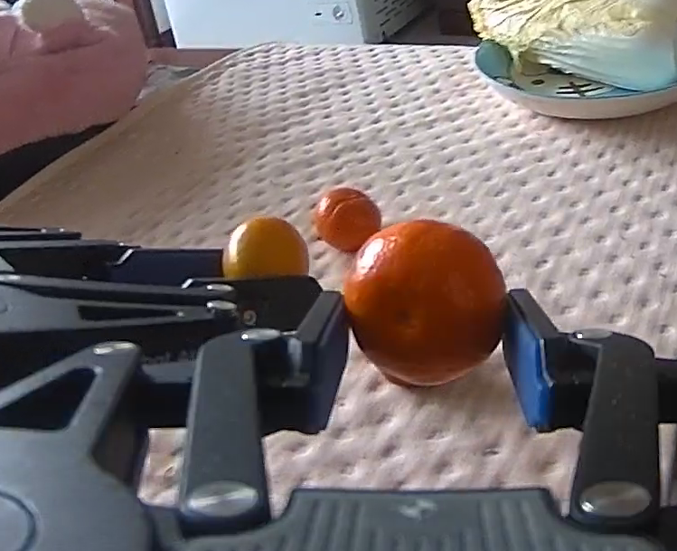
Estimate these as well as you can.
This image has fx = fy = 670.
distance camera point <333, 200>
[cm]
Roughly 39.6cm.
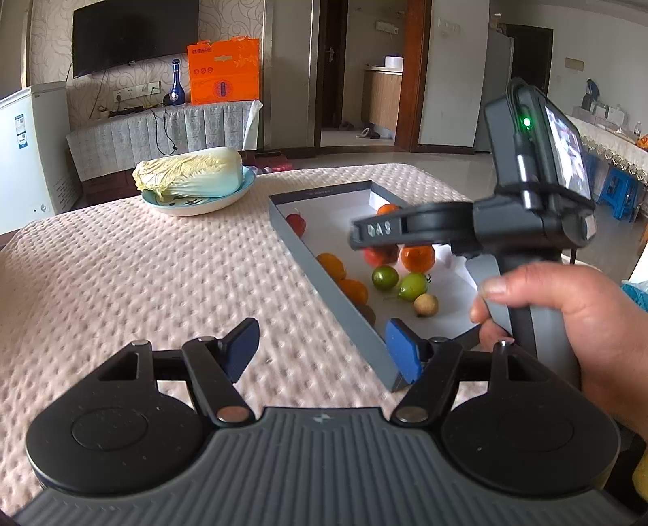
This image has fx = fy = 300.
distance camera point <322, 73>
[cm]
Roughly 199.5cm.
